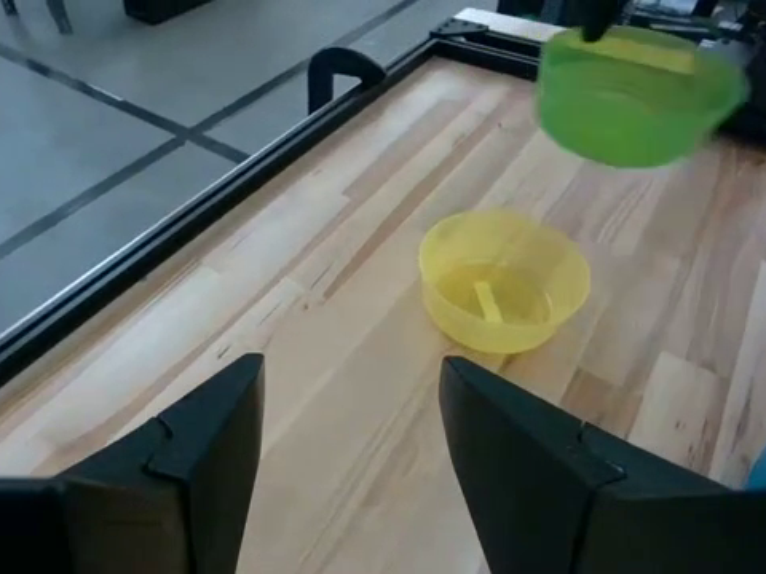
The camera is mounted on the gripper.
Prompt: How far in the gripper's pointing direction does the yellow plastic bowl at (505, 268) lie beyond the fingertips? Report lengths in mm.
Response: 301 millimeters

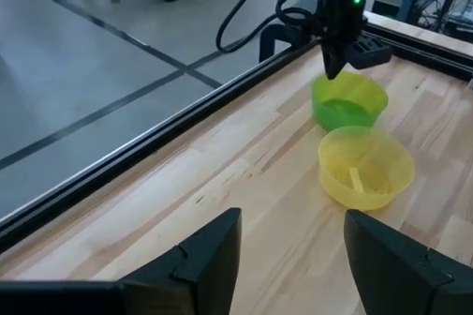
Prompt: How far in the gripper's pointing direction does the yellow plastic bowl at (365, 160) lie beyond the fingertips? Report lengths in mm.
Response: 305 millimeters

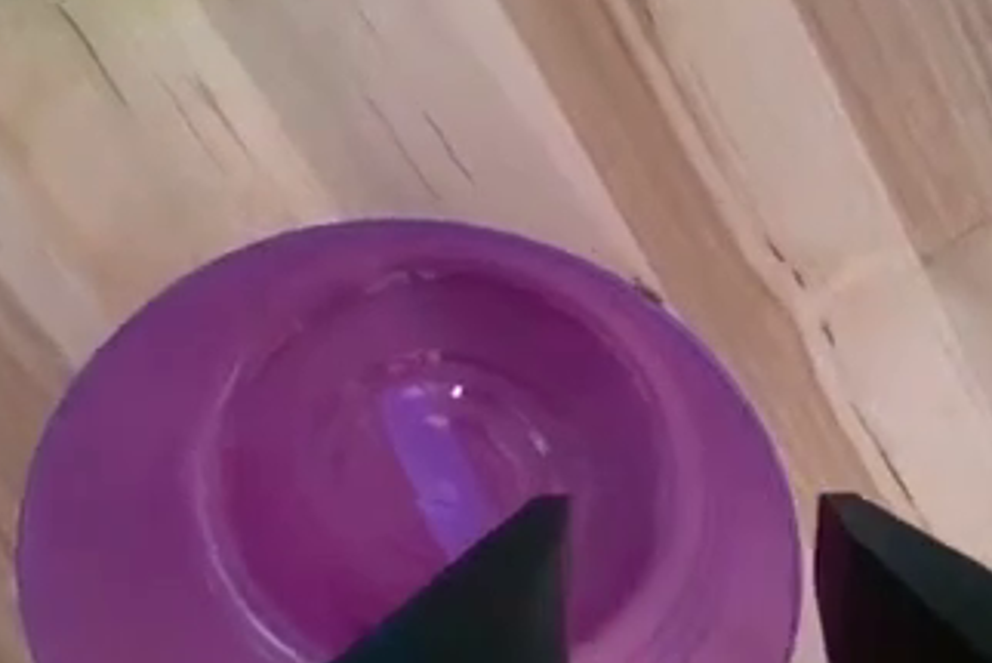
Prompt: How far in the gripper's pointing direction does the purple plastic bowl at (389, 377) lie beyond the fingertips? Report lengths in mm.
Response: 86 millimeters

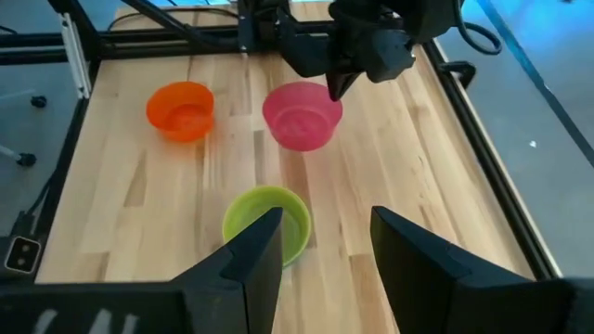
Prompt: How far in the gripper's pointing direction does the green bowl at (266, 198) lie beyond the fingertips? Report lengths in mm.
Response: 298 millimeters

